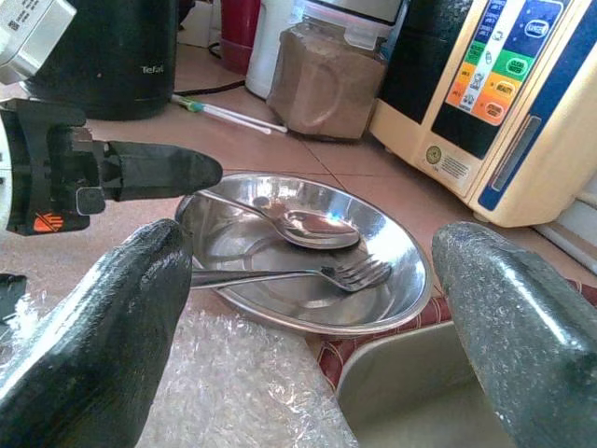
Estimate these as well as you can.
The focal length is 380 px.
[INFO] closer to viewer the spot at pixel <498, 105> vs the fork at pixel <350, 274>: fork at pixel <350, 274>
[INFO] Distance (the spoon at pixel <322, 229>, the spot at pixel <7, 327>) (cm): 20.0
[INFO] camera range to the spoon at pixel <322, 229> (cm): 29.1
[INFO] farther from lens, the spot at pixel <426, 341> or the spot at pixel <67, 21>: spot at pixel <426, 341>
[INFO] deeper object, the spot at pixel <412, 81> vs the spot at pixel <7, 327>: spot at pixel <412, 81>
[INFO] measured depth of the spot at pixel <60, 174> (cm): 17.4
[INFO] depth to the spot at pixel <492, 50> (cm): 33.4
[INFO] the spot at pixel <426, 341> to the spot at pixel <67, 21> straight line (cm): 28.8
